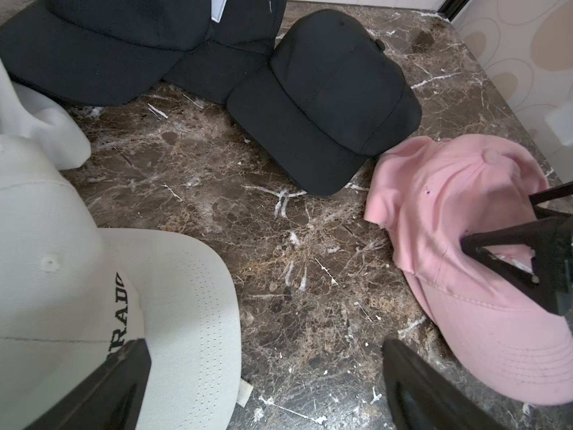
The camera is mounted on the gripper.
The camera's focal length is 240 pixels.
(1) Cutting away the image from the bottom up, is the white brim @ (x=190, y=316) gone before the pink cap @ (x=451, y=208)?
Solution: yes
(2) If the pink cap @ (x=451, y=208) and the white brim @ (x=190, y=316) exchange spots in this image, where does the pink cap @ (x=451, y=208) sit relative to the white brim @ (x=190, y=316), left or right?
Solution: left
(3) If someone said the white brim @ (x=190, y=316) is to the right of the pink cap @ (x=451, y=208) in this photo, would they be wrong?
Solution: yes
